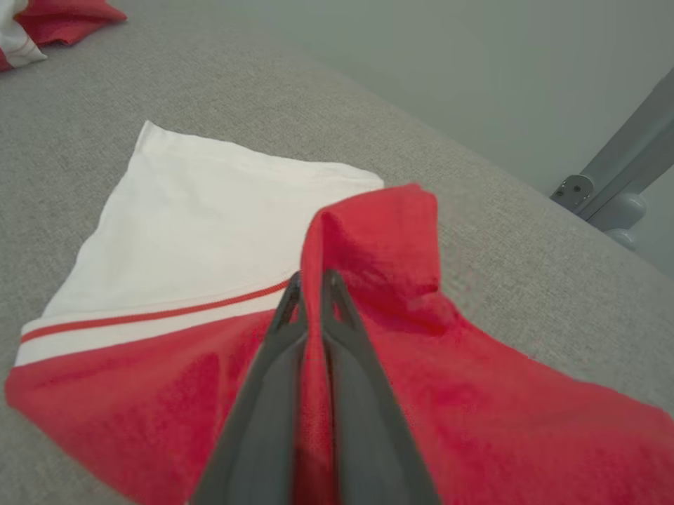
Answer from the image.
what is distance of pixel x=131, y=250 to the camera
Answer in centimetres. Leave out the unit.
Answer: 14.0
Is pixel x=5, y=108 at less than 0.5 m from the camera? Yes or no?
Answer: yes
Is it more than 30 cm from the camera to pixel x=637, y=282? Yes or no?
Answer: no
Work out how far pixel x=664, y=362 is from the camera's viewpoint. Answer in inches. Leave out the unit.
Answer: 5.8
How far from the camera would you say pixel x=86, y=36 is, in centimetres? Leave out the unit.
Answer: 24.6
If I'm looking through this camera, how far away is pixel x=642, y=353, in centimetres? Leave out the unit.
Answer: 14.9
